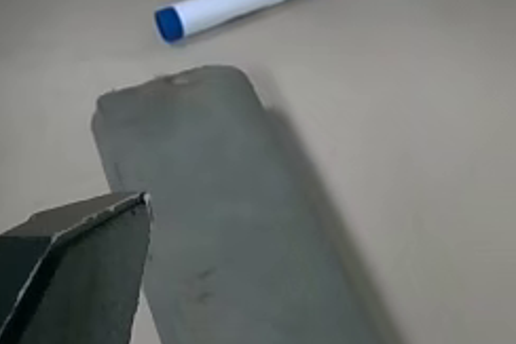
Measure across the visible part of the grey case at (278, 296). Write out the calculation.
Real size ≈ 5.8 cm
Endpoints: (161, 335), (348, 273)
Size in pixels = sqrt((348 - 161)^2 + (335 - 273)^2) = 197 px
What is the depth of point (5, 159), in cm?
30.4
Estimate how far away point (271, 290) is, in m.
0.25
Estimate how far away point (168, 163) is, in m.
0.28
